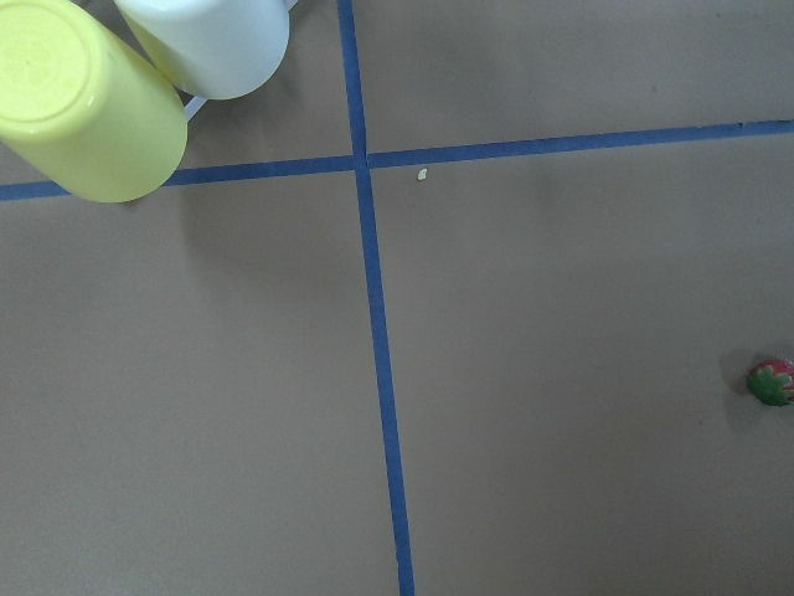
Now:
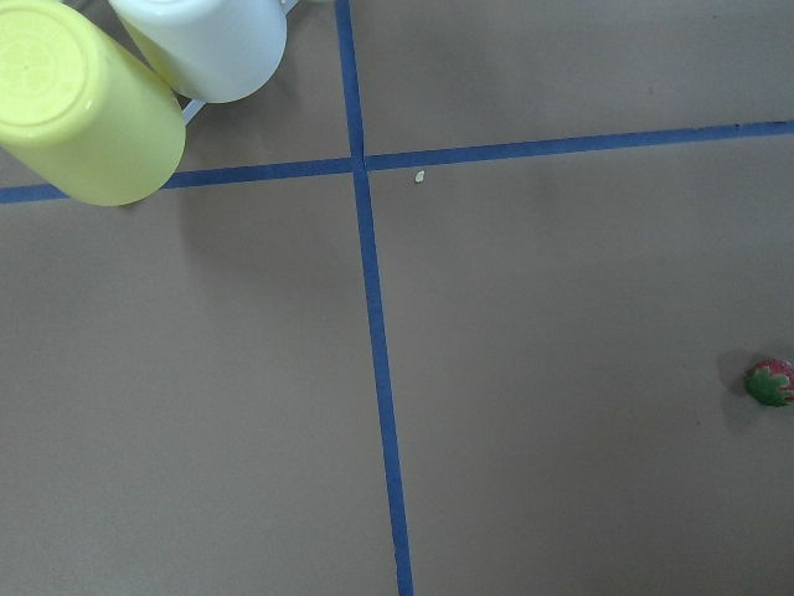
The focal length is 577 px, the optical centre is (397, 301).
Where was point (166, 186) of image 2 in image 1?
[168, 184]
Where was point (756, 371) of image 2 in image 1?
[758, 371]
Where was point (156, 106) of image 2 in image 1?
[158, 102]
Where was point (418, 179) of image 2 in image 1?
[421, 177]
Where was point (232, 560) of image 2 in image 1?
[233, 559]
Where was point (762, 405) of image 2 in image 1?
[765, 405]
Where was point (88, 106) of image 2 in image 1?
[90, 102]
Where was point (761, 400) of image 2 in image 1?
[763, 400]
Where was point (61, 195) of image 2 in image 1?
[62, 192]
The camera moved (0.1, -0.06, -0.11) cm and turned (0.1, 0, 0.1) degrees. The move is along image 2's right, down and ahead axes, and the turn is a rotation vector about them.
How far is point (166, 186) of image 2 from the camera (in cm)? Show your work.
In image 1: (168, 184)
Lens distortion: small
Corrected for the turn = (168, 184) rotated by (-0.1, 0, -0.1) degrees = (168, 185)
Shift in x = 168 − 166 = 2 px, too small to triangulate
Depth by eye ≈ 36.7 cm
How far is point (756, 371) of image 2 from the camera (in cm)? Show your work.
In image 1: (758, 371)
Lens distortion: small
Corrected for the turn = (758, 371) rotated by (-0.1, 0, -0.1) degrees = (758, 371)
Shift in x = 758 − 756 = 2 px, too small to triangulate
Depth by eye ≈ 38.3 cm
